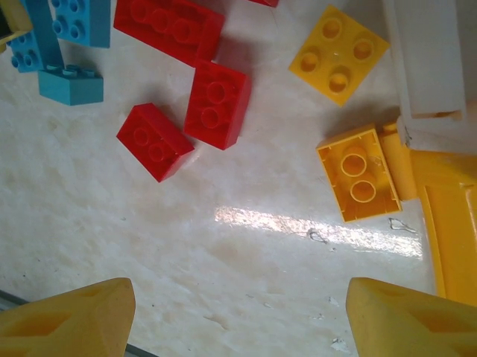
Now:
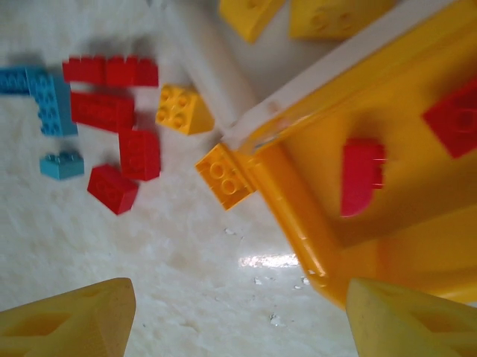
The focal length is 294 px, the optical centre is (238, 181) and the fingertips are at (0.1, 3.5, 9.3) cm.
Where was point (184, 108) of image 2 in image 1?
[360, 61]
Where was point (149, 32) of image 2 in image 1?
out of view
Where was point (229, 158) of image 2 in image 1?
[382, 153]
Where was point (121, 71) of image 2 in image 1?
out of view
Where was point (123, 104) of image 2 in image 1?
[215, 21]
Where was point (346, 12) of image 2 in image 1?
out of view
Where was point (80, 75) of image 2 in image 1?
out of view
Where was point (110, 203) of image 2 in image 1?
[150, 161]
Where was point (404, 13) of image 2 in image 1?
out of view
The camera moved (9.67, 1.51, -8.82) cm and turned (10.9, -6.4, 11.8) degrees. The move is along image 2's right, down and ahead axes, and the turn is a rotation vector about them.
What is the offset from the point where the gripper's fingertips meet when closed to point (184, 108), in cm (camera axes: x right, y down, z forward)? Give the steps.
Match in image 1: (360, 61)
Lens distortion: small
Corrected for the turn = (360, 61) rotated by (-10.9, 6.4, -11.8) degrees = (369, 93)
Shift in x = 369 - 184 = 185 px
Pixels from centre = 369 - 238 = 131 px
Depth = (focal length × move right - pixels from centre × move ahead) / shift = (294 × 9.67 - 131 × (-8.82)) / 185 = (2842.98 - (-1155.42)) / 185 = 3998.4 / 185 = 21.6 cm
Right of the camera = (x - centre x) × depth / focal length = (184 - 238) × 21.6 / 294 = -4.0 cm
Down from the camera = (y - centre y) × depth / focal length = (108 - 181) × 21.6 / 294 = -5.4 cm
From the fingertips = (right, down, depth) - fingertips = (-4.0, -5.4, 21.6) - (0.1, 3.5, 9.3) = (-4.1, -8.9, 12.3) cm
Would closing now pinch that exact spot? no
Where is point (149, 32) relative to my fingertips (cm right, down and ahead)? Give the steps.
Match in image 1: out of view, so can't triangulate
Estimated depth ≈ 25.8 cm
Right of the camera ≈ -7.9 cm
Down from the camera ≈ -13.3 cm
From the fingertips = (right, down, depth) - fingertips = (-7.9, -13.3, 25.8) - (0.1, 3.5, 9.3) = (-8.0, -16.8, 16.5) cm
Would closing now pinch that exact spot? no
